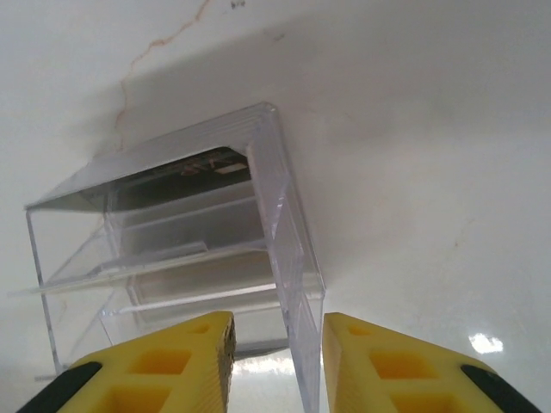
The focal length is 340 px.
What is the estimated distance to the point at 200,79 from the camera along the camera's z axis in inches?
6.17

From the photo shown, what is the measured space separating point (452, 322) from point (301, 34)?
14.3 centimetres

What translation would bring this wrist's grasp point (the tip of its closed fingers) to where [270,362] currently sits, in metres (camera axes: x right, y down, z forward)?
(-0.003, 0.049, 0.085)

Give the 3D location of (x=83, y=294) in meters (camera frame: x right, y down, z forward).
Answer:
(-0.104, 0.048, 0.183)

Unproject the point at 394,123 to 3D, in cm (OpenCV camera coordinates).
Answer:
(5.1, -3.5, 14.1)

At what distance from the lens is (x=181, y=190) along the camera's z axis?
0.158 m

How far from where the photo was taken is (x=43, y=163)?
18.7 centimetres

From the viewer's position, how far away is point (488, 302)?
0.147 m

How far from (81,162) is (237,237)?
96 millimetres

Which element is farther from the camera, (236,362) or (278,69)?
(236,362)

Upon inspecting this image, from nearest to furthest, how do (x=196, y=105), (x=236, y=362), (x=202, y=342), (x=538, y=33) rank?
1. (x=202, y=342)
2. (x=538, y=33)
3. (x=196, y=105)
4. (x=236, y=362)

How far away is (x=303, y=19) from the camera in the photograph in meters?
0.141

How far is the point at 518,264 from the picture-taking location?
14.1 cm

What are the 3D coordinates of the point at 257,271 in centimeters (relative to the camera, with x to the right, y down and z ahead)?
(-0.8, 3.2, 16.9)

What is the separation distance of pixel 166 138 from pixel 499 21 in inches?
5.64

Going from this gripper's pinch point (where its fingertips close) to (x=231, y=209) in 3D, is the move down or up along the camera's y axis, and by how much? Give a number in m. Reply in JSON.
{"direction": "up", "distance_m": 0.032}

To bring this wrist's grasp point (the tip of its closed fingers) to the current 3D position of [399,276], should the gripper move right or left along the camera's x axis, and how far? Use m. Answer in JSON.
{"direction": "right", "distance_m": 0.056}

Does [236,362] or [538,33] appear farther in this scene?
[236,362]

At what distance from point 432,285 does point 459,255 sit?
0.70 inches

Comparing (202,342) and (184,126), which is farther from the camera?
(184,126)

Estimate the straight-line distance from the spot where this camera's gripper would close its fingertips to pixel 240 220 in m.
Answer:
0.075

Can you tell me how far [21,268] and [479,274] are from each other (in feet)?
0.827

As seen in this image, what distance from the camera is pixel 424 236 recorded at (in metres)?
0.147

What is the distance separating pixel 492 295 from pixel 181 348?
0.137m

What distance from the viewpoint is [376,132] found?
14.3 cm

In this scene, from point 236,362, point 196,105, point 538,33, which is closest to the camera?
point 538,33

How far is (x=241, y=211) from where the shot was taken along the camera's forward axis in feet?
0.525
